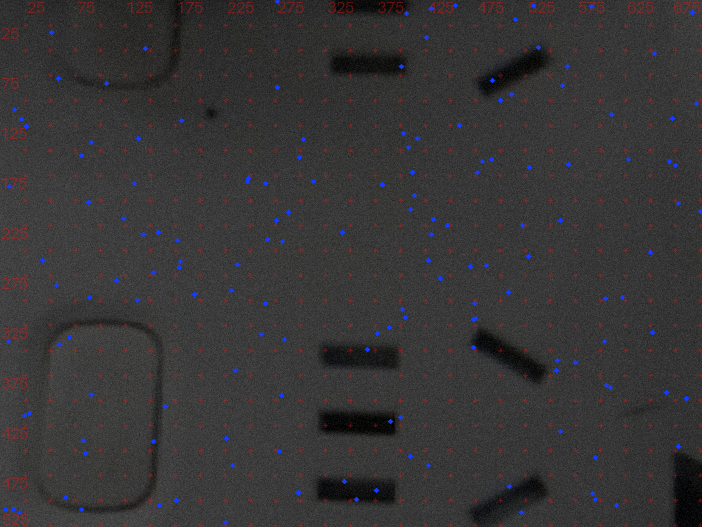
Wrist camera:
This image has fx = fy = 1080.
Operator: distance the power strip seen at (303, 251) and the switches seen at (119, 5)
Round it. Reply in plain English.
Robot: A string stretched from the power strip seen at (303, 251) to the switches seen at (119, 5) would measure 3 cm.
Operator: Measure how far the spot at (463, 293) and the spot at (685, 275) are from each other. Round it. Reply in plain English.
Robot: The actual distance between the spot at (463, 293) and the spot at (685, 275) is close to 5 cm.
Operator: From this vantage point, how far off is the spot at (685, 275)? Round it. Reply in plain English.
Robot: The spot at (685, 275) appears at a camera distance of 13 cm.
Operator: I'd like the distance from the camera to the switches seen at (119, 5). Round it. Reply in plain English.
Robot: Looking through the camera, the switches seen at (119, 5) is about 11 cm away.
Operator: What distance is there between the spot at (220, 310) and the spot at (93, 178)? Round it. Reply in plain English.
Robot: The distance of the spot at (220, 310) from the spot at (93, 178) is about 2 cm.
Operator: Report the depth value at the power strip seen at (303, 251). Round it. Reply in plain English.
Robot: Seen from the camera, the power strip seen at (303, 251) lies at a depth of 10 cm.
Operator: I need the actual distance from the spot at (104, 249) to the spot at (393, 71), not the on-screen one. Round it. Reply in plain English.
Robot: The spot at (104, 249) and the spot at (393, 71) sit about 3 cm from each other.
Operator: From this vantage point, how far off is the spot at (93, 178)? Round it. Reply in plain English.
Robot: The spot at (93, 178) lies at roughly 10 cm from the camera.
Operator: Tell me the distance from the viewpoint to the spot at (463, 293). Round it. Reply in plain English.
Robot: The depth of the spot at (463, 293) is 10 cm.
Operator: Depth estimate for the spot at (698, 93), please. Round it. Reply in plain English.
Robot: The spot at (698, 93) sits 14 cm from the camera.
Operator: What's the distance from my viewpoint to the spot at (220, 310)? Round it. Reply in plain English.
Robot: Seen from the camera, the spot at (220, 310) lies at a depth of 10 cm.
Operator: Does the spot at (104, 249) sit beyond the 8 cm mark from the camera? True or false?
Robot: True
